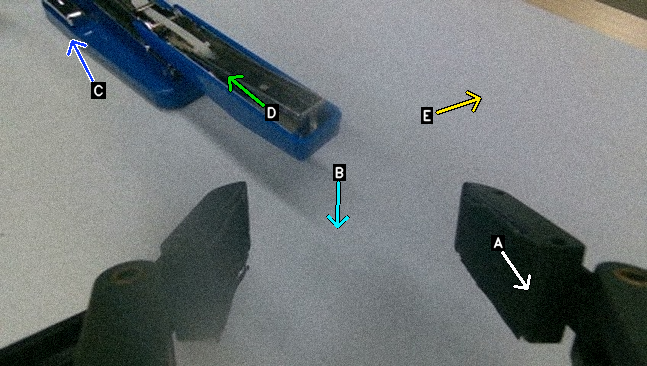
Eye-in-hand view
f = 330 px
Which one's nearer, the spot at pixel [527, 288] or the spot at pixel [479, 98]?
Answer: the spot at pixel [527, 288]
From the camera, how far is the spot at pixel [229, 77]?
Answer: approx. 136 mm
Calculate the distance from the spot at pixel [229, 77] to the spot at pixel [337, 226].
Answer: approx. 77 mm
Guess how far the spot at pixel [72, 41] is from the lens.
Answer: approx. 196 mm
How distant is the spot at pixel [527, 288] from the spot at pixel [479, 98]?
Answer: approx. 148 mm
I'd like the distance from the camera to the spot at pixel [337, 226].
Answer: approx. 140 mm
